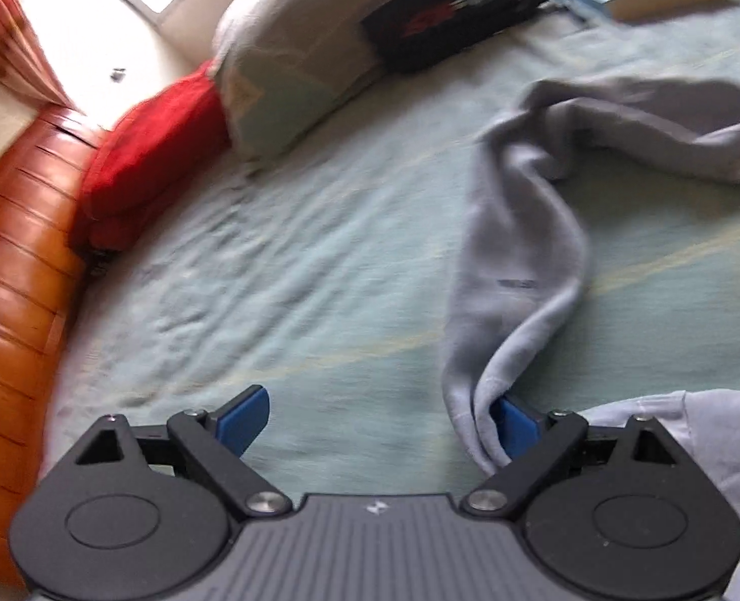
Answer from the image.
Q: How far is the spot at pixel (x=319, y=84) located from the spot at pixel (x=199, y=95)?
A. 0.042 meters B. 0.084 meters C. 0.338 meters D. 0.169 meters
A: C.
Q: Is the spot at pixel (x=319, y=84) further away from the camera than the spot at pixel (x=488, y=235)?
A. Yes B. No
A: A.
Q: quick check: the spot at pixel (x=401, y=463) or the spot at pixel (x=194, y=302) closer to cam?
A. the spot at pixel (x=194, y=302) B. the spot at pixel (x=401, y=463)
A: B.
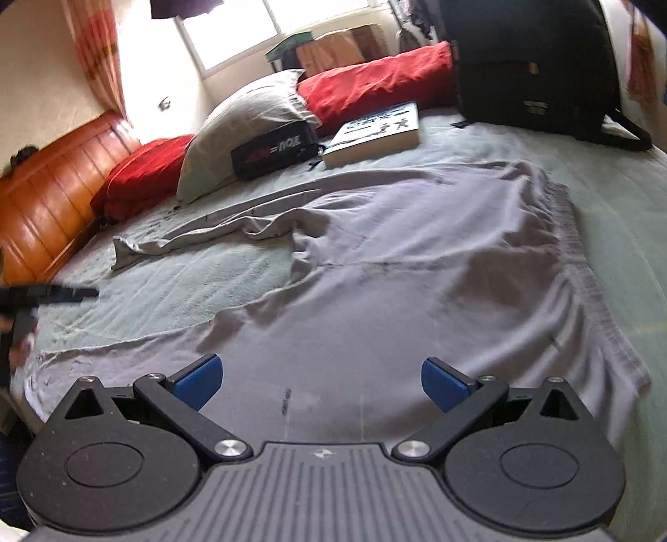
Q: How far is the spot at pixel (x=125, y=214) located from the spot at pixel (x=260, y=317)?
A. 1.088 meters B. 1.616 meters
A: A.
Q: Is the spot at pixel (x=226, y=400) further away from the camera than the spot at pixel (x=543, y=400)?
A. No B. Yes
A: B.
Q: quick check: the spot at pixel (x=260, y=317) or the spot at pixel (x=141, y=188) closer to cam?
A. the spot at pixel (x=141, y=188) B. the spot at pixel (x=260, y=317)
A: B.
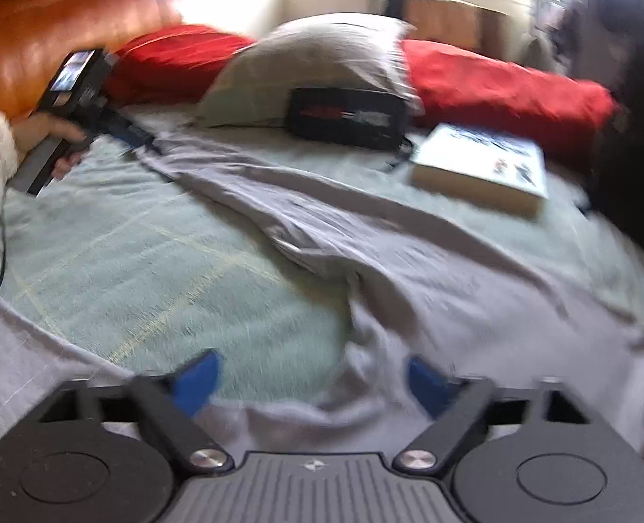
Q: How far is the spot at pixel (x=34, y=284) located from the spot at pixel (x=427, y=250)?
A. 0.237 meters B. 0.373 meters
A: B.
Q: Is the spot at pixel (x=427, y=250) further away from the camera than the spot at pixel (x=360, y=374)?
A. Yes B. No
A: A.
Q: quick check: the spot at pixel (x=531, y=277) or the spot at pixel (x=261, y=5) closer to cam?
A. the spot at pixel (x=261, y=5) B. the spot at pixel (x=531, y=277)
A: B.
